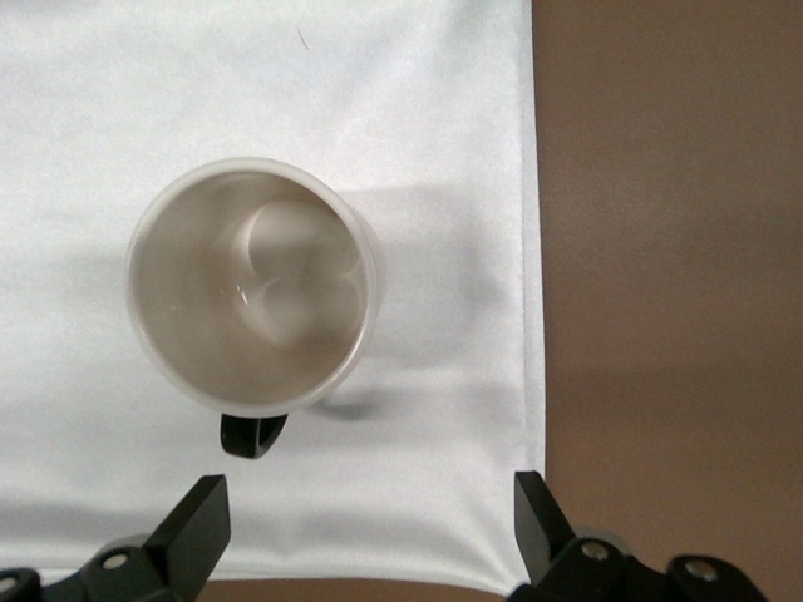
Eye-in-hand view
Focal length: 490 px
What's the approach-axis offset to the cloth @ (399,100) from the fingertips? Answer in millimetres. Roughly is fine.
100 mm.

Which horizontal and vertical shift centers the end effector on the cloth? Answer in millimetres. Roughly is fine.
9 mm to the right and 152 mm up.

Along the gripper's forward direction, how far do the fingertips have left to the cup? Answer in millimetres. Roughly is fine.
104 mm.

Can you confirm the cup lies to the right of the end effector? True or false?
False.

